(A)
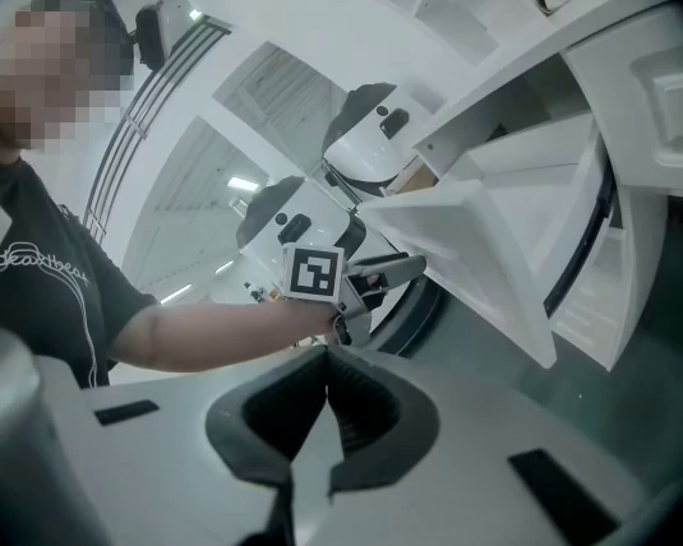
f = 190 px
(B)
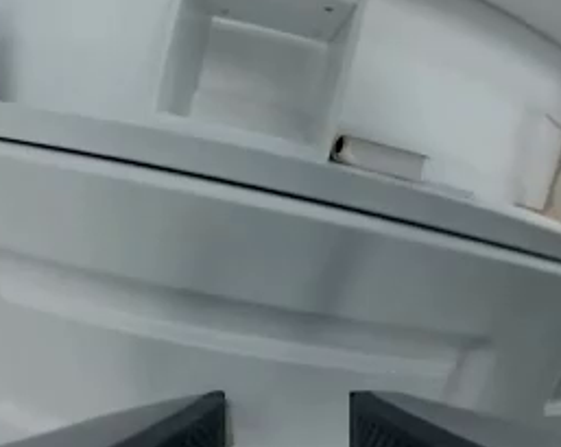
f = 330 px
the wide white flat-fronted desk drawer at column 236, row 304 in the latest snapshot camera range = 0.136m.
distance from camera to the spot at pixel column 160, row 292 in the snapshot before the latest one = 3.303m.
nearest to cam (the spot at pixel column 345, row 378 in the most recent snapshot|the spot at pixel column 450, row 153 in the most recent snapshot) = The spot at pixel column 345, row 378 in the most recent snapshot.
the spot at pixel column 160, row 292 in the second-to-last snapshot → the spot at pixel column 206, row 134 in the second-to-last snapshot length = 3.664m.
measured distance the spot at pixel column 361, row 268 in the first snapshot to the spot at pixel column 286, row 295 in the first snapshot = 0.099m.
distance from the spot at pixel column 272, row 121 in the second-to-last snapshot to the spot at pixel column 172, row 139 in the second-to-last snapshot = 1.778m.
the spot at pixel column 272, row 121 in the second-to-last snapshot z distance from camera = 2.419m.
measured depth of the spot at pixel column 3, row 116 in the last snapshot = 0.131m.
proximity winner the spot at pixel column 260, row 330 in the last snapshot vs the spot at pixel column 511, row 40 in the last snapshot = The spot at pixel column 260, row 330 in the last snapshot.
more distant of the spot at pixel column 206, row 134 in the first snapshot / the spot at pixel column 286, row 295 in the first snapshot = The spot at pixel column 206, row 134 in the first snapshot.
